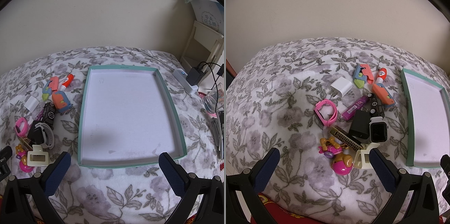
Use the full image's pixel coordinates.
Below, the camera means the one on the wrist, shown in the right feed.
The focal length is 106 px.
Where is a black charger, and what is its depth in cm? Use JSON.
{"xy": [359, 127], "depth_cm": 19.5}
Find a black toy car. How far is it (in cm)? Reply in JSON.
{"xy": [375, 106], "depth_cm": 20.4}
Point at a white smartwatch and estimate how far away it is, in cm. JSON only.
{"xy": [377, 131], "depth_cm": 17.1}
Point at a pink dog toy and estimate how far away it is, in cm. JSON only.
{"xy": [339, 162], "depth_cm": 16.9}
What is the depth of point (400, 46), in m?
0.336
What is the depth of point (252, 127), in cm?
27.1
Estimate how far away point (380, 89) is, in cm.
23.4
